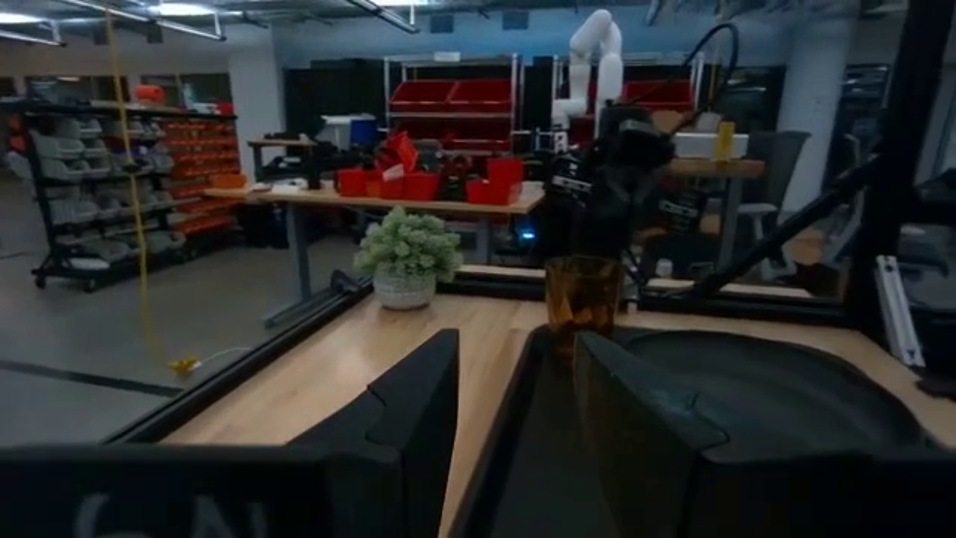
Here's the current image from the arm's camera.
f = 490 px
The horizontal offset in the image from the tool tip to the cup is 4.0 in right.
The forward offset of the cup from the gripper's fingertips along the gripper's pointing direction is 16.3 in.
